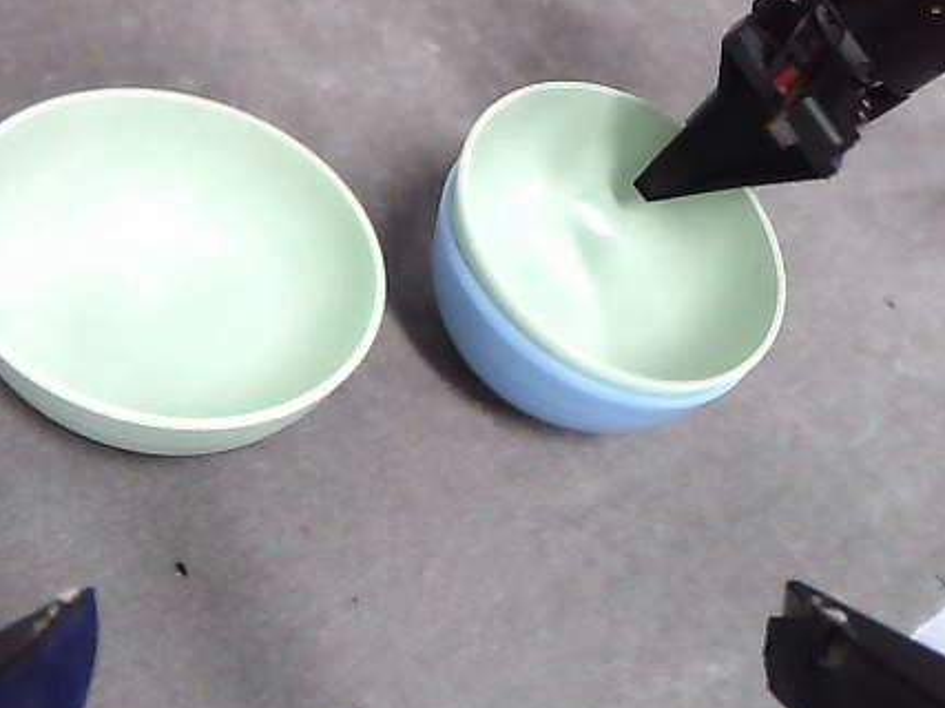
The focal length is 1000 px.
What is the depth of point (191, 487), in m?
0.339
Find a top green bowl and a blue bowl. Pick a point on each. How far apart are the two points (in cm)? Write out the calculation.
Top green bowl: at (656, 295), depth ≈ 43.4 cm
Blue bowl: at (552, 392), depth ≈ 36.0 cm
Offset in the image plane ≈ 6.9 cm
Depth offset = 43.4 − 36.0 = 7.4 cm
Straight-line distance = √(offset in the image plane² + depth offset²) = √(6.9² + 7.4²) = 10.1 cm
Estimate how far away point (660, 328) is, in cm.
42.4
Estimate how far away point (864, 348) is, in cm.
50.2
